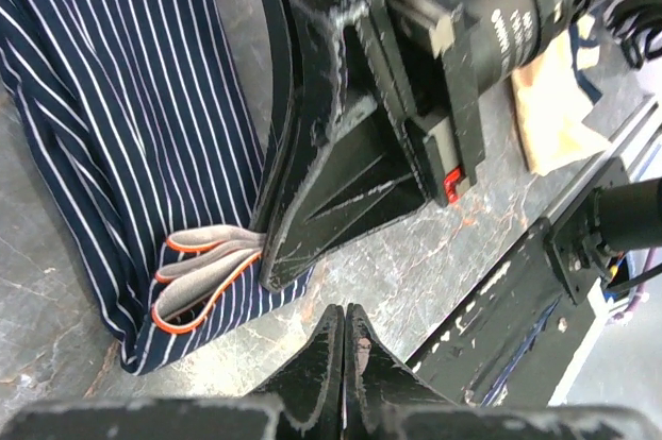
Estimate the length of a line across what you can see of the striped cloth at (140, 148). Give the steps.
Actual span ≈ 9.1 cm
Edge pixels: (49, 188), (244, 103)
Span in pixels = √((244 − 49)² + (188 − 103)²) = 213 px
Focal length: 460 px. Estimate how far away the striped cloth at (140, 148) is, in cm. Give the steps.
Depth = focal length × actual span ÷ span in pixels = 460 × 9.1 ÷ 213 = 19.7 cm
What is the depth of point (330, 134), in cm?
14.5
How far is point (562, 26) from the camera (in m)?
0.16
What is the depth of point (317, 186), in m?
0.17
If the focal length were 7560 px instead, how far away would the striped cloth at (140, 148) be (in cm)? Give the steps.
Depth = focal length × actual span ÷ span in pixels = 7560 × 9.1 ÷ 213 = 323.0 cm
